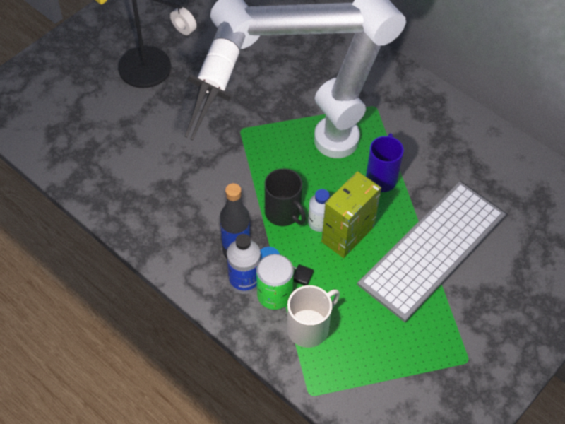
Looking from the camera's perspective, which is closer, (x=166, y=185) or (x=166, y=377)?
(x=166, y=185)

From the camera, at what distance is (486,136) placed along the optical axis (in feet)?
7.276

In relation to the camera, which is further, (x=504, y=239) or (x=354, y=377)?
(x=504, y=239)

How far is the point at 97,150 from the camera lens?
2.179 meters

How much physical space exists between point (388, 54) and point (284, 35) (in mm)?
269

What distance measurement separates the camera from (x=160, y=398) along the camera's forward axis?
109.71 inches

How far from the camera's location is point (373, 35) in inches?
74.19

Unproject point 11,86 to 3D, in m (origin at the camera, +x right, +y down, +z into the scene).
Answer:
(-0.657, -0.304, 2.281)

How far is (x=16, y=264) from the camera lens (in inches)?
119.21

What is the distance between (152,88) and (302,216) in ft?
1.805

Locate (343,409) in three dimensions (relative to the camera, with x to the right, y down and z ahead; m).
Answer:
(0.120, 0.387, 1.845)

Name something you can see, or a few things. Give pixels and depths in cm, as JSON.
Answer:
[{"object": "keyboard", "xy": [431, 251], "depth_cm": 202.4}]

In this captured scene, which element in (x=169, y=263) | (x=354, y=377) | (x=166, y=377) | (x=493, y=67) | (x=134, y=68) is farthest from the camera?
(x=166, y=377)

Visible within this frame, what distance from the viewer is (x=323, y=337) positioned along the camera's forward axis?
6.252 feet

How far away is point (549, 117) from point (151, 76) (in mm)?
943

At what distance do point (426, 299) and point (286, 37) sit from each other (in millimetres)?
804

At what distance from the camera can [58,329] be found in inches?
114.36

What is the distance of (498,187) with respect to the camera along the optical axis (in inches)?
84.20
